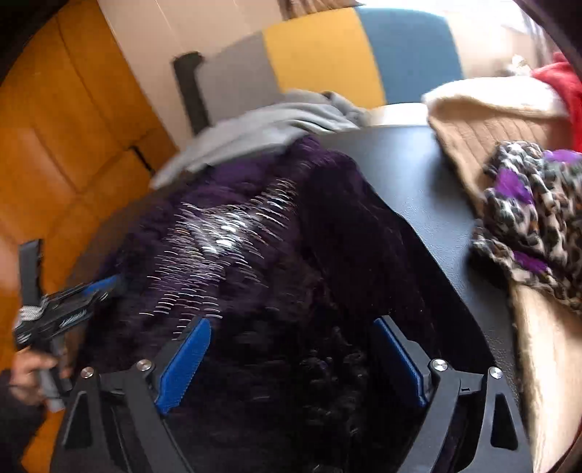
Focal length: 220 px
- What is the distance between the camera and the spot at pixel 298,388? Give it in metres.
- Somewhere near 0.116 m.
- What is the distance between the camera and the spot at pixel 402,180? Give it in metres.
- Somewhere near 0.212 m.
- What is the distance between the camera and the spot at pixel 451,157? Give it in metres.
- Somewhere near 0.194 m.
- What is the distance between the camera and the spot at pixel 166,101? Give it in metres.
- Somewhere near 0.998 m.
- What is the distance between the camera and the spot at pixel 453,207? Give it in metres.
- Somewhere near 0.167 m.
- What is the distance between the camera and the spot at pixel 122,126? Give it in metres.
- Somewhere near 0.845 m.
